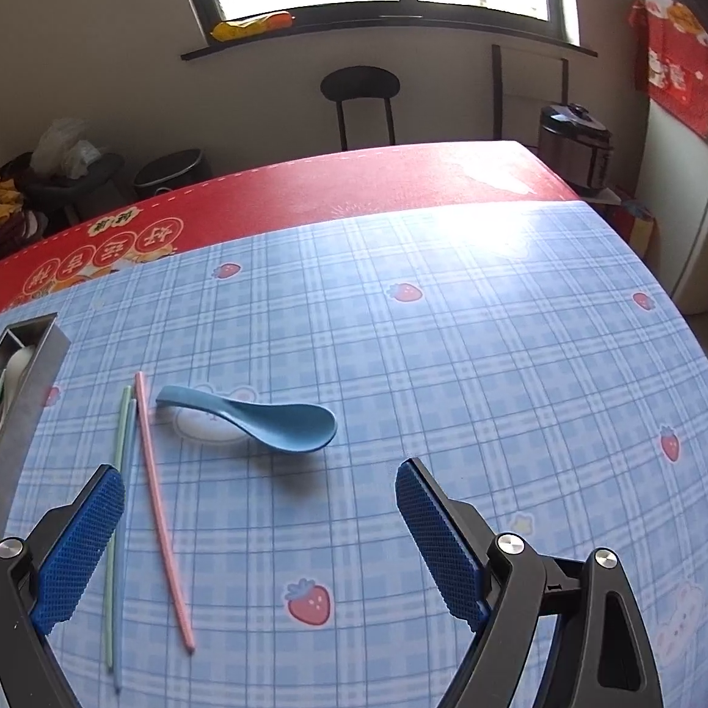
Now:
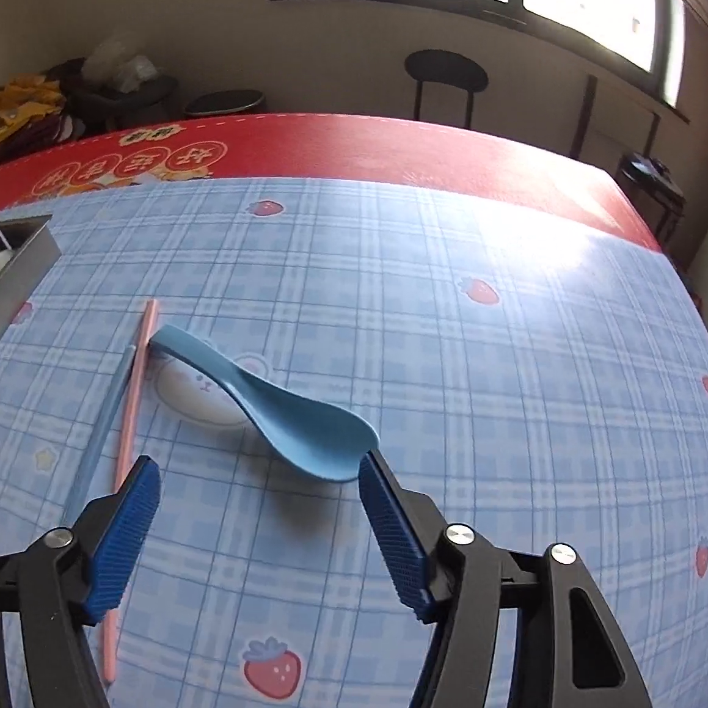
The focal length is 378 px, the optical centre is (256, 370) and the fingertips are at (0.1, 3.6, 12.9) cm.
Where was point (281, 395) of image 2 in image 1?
[265, 409]
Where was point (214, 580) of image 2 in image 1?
[251, 548]
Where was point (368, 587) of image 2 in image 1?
[362, 525]
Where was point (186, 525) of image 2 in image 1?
[223, 515]
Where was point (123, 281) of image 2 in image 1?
[130, 355]
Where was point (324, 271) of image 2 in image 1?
[281, 311]
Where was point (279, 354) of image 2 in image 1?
[261, 381]
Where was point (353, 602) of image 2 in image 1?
[354, 538]
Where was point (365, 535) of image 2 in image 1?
[351, 491]
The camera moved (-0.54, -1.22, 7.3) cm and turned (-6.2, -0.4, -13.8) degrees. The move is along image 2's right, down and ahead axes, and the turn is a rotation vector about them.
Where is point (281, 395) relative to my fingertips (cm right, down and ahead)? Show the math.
Match in image 1: (265, 409)
Lens distortion: small
Corrected for the turn = (265, 409) rotated by (6.2, 0.4, 13.8) degrees = (263, 370)
Shift in y = 370 − 395 = -25 px
Pixels from centre = 370 − 370 = 0 px
Depth = (focal length × move down − pixels from centre × move ahead) / shift = (378 × (-1.22) − 0 × 7.3) / (-25) = (-461.16 − 0) / (-25) = -461.16 / (-25) = 18.4 cm
Right of the camera = (x − centre x) × depth / focal length = (281 − 256) × 18.4 / 378 = 1.2 cm
Down from the camera = (y − centre y) × depth / focal length = (395 − 370) × 18.4 / 378 = 1.2 cm
Offset = (right, down, depth) − fingertips = (1.2, 1.2, 18.4) − (0.1, 3.6, 12.9) = (1.1, -2.4, 5.5) cm
If I closed now, would that point be between the fingertips? no
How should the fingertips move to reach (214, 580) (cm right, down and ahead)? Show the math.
Match in image 1: (251, 548)
Lens distortion: too large to triangulate
Depth by eye ≈ 14.8 cm
Right of the camera ≈ -1.9 cm
Down from the camera ≈ 9.3 cm
Offset = (right, down, depth) − fingertips = (-1.9, 9.3, 14.8) − (0.1, 3.6, 12.9) = (-2.0, 5.7, 1.9) cm
If I closed now, would that point be between the fingertips? no
